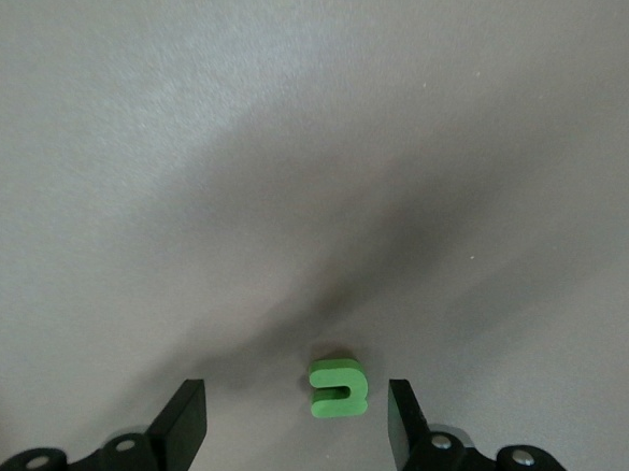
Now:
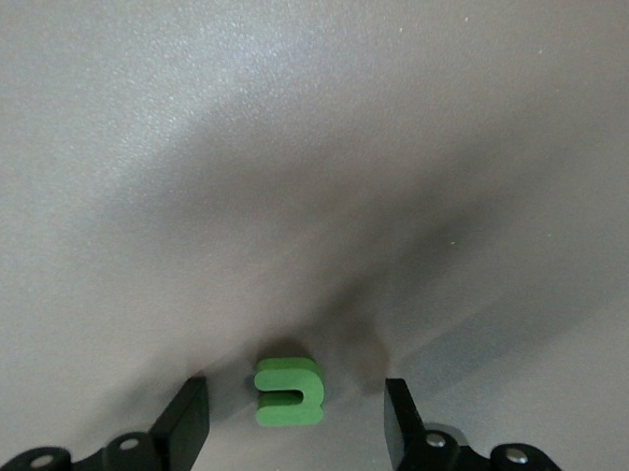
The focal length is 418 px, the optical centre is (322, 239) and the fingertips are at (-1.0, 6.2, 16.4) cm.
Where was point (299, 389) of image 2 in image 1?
[346, 385]
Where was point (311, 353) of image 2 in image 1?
[354, 354]
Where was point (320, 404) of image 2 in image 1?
[365, 398]
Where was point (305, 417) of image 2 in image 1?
[352, 409]
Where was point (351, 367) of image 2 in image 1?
[388, 365]
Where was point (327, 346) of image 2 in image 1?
[367, 348]
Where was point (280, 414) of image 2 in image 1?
[330, 407]
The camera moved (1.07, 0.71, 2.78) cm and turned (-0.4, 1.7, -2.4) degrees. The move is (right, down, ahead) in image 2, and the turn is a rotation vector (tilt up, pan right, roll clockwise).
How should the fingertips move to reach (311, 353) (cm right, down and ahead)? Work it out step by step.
Same point in image 1: (354, 354)
Lens distortion: small
Without the rotation = (354, 354) rotated by (0.4, -1.7, 2.4) degrees = (337, 352)
Parallax in x = 337 - 311 = 26 px
Pixels from centre = 337 - 322 = 15 px
Depth = (focal length * move right - pixels from centre * move ahead) / parallax = (418 * 1.07 - 15 * 2.78) / 26 = (447.26 - 41.7) / 26 = 405.56 / 26 = 15.6 cm
Right of the camera = (x - centre x) * depth / focal length = (311 - 322) * 15.6 / 418 = -0.4 cm
Down from the camera = (y - centre y) * depth / focal length = (353 - 239) * 15.6 / 418 = 4.3 cm
Offset = (right, down, depth) - fingertips = (-0.4, 4.3, 15.6) - (-1.0, 6.2, 16.4) = (0.6, -1.9, -0.8) cm
Between the fingers? no
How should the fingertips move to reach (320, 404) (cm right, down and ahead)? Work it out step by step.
Same point in image 1: (365, 398)
Lens distortion: small
Without the rotation = (365, 398) rotated by (0.4, -1.7, 2.4) degrees = (346, 396)
Parallax in x = 346 - 320 = 26 px
Pixels from centre = 346 - 322 = 24 px
Depth = (focal length * move right - pixels from centre * move ahead) / parallax = (418 * 1.07 - 24 * 2.78) / 26 = (447.26 - 66.72) / 26 = 380.54 / 26 = 14.6 cm
Right of the camera = (x - centre x) * depth / focal length = (320 - 322) * 14.6 / 418 = -0.1 cm
Down from the camera = (y - centre y) * depth / focal length = (404 - 239) * 14.6 / 418 = 5.8 cm
Offset = (right, down, depth) - fingertips = (-0.1, 5.8, 14.6) - (-1.0, 6.2, 16.4) = (0.9, -0.4, -1.8) cm
Between the fingers? yes
